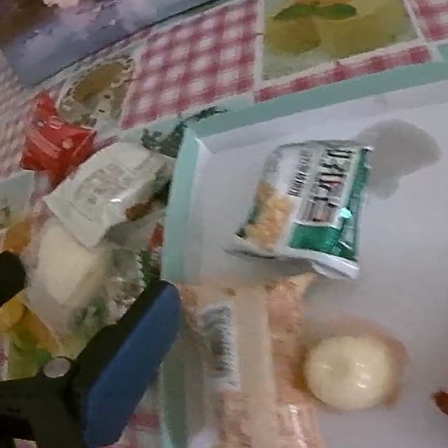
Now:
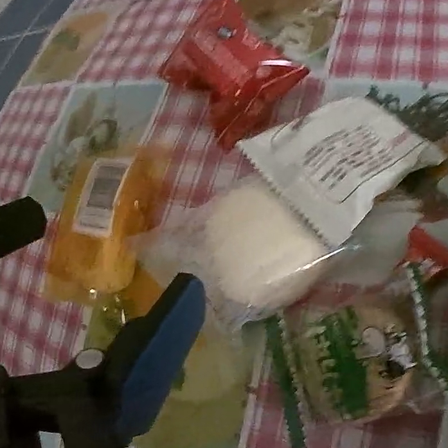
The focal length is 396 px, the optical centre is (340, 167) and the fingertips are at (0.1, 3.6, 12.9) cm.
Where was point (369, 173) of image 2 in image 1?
[113, 195]
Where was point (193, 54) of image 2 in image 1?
[28, 145]
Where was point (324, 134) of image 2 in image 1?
[86, 175]
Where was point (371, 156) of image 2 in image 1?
[117, 182]
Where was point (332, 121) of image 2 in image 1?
[94, 165]
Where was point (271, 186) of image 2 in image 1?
[61, 222]
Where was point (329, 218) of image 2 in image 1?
[88, 233]
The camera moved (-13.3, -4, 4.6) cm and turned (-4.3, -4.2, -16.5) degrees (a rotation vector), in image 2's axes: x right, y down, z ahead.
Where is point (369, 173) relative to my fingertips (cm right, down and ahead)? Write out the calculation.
Same point in image 1: (113, 195)
Lens distortion: too large to triangulate
Depth ≈ 17.4 cm
Right of the camera = (x - centre x) × depth / focal length = (369 - 340) × 17.4 / 396 = 1.3 cm
Down from the camera = (y - centre y) × depth / focal length = (173 - 167) × 17.4 / 396 = 0.3 cm
Offset = (right, down, depth) - fingertips = (1.3, 0.3, 17.4) - (0.1, 3.6, 12.9) = (1.2, -3.3, 4.5) cm
Between the fingers? no
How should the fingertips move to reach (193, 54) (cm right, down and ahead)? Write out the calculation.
Same point in image 1: (28, 145)
Lens distortion: too large to triangulate
Depth ≈ 21.8 cm
Right of the camera ≈ -8.8 cm
Down from the camera ≈ -6.7 cm
Offset = (right, down, depth) - fingertips = (-8.8, -6.7, 21.8) - (0.1, 3.6, 12.9) = (-8.9, -10.3, 8.9) cm
Between the fingers? no
